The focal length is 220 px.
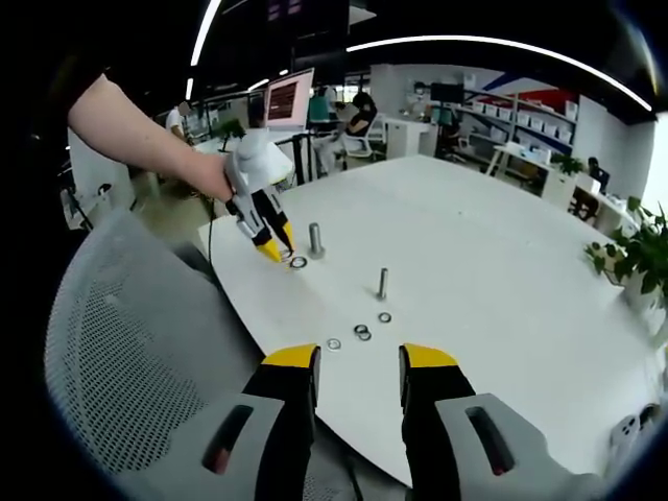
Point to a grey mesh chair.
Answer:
(136, 365)

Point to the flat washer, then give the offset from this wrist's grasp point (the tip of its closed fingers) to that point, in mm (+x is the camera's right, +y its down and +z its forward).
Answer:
(299, 262), offset (-108, -31, 288)

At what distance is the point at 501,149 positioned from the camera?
218.8 cm

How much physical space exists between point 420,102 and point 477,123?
1.500m

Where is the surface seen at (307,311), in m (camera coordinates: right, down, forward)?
(-0.064, 0.094, 0.323)

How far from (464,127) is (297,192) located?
534.7cm

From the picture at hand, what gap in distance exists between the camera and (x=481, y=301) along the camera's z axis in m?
0.325

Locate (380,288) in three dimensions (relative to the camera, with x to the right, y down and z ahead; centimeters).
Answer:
(4.7, 5.9, 33.0)

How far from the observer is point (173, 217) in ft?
7.739

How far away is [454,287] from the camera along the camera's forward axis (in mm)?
354

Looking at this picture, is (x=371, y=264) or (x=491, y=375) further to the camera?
(x=371, y=264)

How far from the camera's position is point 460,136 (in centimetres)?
406.2

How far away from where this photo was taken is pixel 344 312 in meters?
0.322

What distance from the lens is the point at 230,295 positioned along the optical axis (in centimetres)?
34.2

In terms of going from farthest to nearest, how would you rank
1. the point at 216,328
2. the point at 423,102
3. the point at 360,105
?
the point at 423,102 → the point at 360,105 → the point at 216,328

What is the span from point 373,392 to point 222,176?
343 mm

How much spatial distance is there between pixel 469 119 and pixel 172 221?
624.0cm

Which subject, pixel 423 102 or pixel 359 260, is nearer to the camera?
pixel 359 260

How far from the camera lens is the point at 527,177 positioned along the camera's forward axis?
322.8 centimetres

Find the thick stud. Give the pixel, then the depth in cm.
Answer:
(314, 240), 40.6 cm
